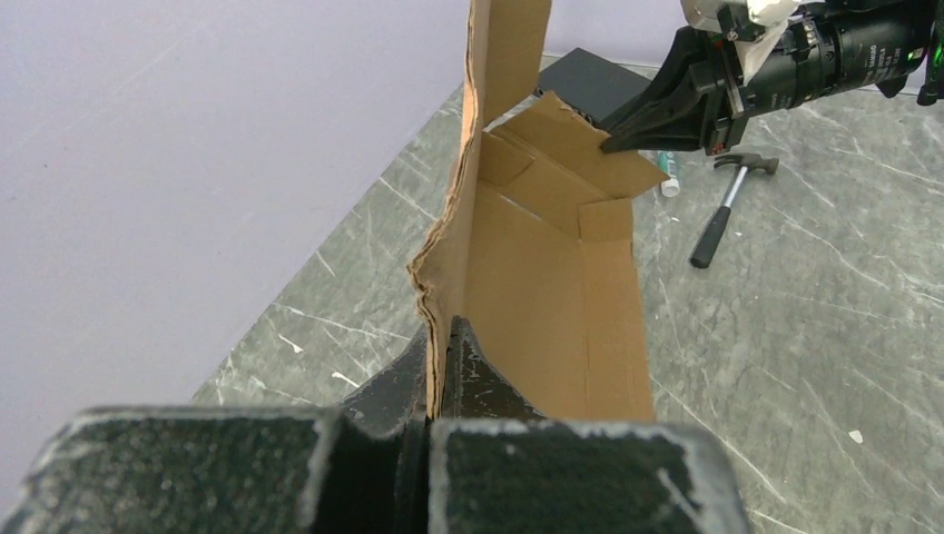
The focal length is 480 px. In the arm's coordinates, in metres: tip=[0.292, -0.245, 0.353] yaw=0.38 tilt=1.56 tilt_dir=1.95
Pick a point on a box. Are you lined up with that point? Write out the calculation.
Box: pixel (522, 266)
Where the gripper would land if it went straight down: (577, 528)
Error right in the picture ≈ -0.013 m
Error up in the picture ≈ 0.209 m
Picture right, in the arm's axes = (cos(yaw), sin(yaw)) = (cos(0.38), sin(0.38)) = (0.929, 0.371)
Picture up, in the arm's axes = (-sin(yaw), cos(yaw)) = (-0.371, 0.929)
Move = error right × picture right + error up × picture up = -0.013 × (0.929, 0.371) + 0.209 × (-0.371, 0.929) = (-0.090, 0.189) m
Target = tip + move = (0.292, -0.245) + (-0.090, 0.189) = (0.202, -0.056) m
Distance to move = √((-0.090)² + 0.189²) = 0.209 m
Lined up (within 0.02 m)? 0.209 ≥ 0.02, so no
